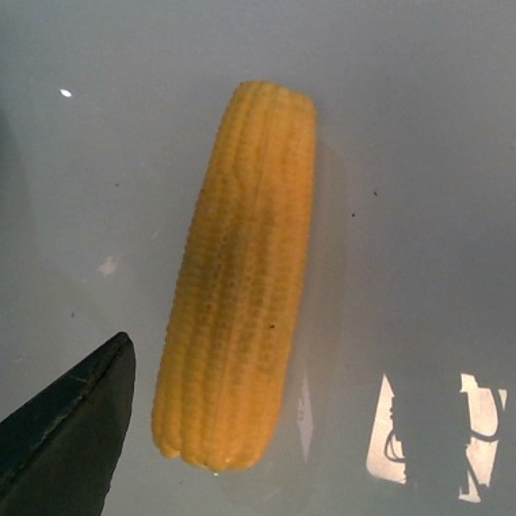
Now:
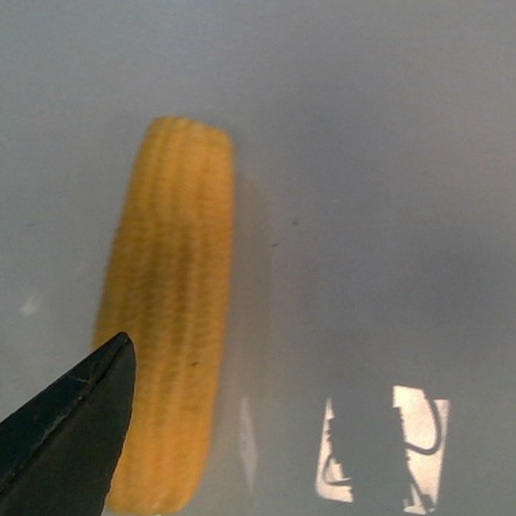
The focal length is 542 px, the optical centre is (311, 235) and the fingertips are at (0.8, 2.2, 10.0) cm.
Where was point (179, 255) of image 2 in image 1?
[261, 218]
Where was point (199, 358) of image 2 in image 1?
[276, 321]
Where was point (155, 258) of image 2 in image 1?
[237, 220]
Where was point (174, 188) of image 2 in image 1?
[258, 152]
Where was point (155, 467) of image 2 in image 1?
[229, 423]
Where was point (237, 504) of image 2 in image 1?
[293, 471]
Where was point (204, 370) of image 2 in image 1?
[279, 334]
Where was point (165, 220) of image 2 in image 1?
[249, 183]
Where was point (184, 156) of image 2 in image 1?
[269, 120]
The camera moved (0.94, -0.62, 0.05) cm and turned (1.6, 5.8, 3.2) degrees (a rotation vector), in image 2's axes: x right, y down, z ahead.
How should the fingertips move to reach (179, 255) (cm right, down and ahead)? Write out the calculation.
In image 1: (261, 218)
Lens distortion: small
With the camera's turn undone = (261, 218) rotated by (-1.6, -5.8, -3.2) degrees = (205, 237)
Shift in x = 205 - 179 = 26 px
Pixels from centre = 205 - 311 = -106 px
Depth = (focal length * move right - pixels from centre * move ahead) / shift = (542 * 0.94 - (-106) * 0.05) / 26 = (509.48 - (-5.3)) / 26 = 514.78 / 26 = 19.8 cm
Right of the camera = (x - centre x) * depth / focal length = (179 - 311) * 19.8 / 542 = -4.8 cm
Down from the camera = (y - centre y) * depth / focal length = (255 - 235) * 19.8 / 542 = 0.7 cm
From the fingertips = (right, down, depth) - fingertips = (-4.8, 0.7, 19.8) - (0.8, 2.2, 10.0) = (-5.6, -1.5, 9.8) cm
Between the fingers? no
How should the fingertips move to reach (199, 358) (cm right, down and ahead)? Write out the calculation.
In image 1: (276, 321)
Lens distortion: small
With the camera's turn undone = (276, 321) rotated by (-1.6, -5.8, -3.2) degrees = (225, 341)
Shift in x = 225 - 199 = 26 px
Pixels from centre = 225 - 311 = -86 px
Depth = (focal length * move right - pixels from centre * move ahead) / shift = (542 * 0.94 - (-86) * 0.05) / 26 = (509.48 - (-4.3)) / 26 = 513.78 / 26 = 19.8 cm
Right of the camera = (x - centre x) * depth / focal length = (199 - 311) * 19.8 / 542 = -4.1 cm
Down from the camera = (y - centre y) * depth / focal length = (358 - 235) * 19.8 / 542 = 4.5 cm
From the fingertips = (right, down, depth) - fingertips = (-4.1, 4.5, 19.8) - (0.8, 2.2, 10.0) = (-4.9, 2.3, 9.8) cm
Between the fingers? no
